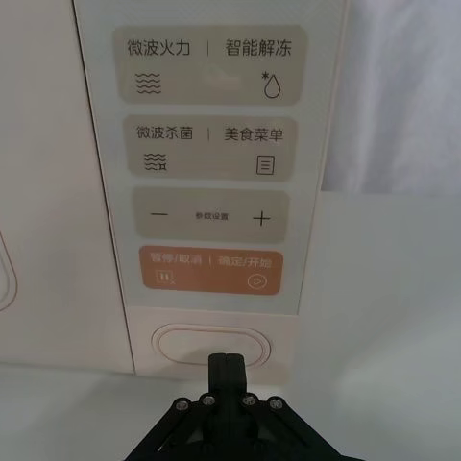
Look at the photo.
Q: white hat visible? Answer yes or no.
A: No
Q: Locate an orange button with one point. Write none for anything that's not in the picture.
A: (209, 270)
